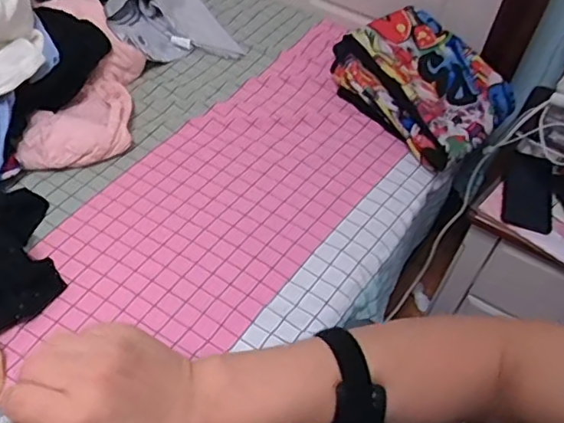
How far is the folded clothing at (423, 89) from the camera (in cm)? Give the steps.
Edge pixels: (349, 32), (483, 143)
Real size ≈ 32.3 cm
Size in pixels = √((483 - 349)² + (143 - 32)²) = 174 px
Focal length ≈ 570 px
Depth = focal length · real size / size in pixels = 570 · 32.3 / 174 = 105.8 cm
